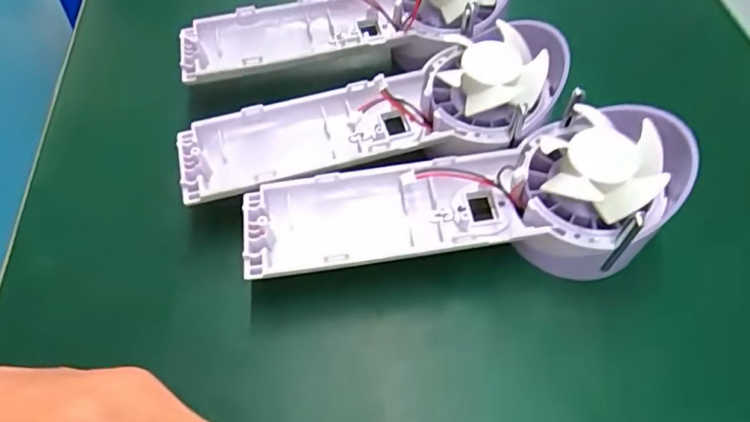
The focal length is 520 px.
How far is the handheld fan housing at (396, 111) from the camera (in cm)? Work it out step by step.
Edge pixels: (181, 190), (569, 62)
Real size ≈ 18.7 cm
Size in the image = √((569 − 181)² + (190 − 62)²) = 409 px
Depth = focal length × real size / size in the image = 520 × 18.7 / 409 = 23.8 cm
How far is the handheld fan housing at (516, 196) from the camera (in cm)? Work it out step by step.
Edge pixels: (245, 196), (689, 196)
Real size ≈ 18.5 cm
Size in the image = 689 − 245 = 444 px
Depth = focal length × real size / size in the image = 520 × 18.5 / 444 = 21.7 cm
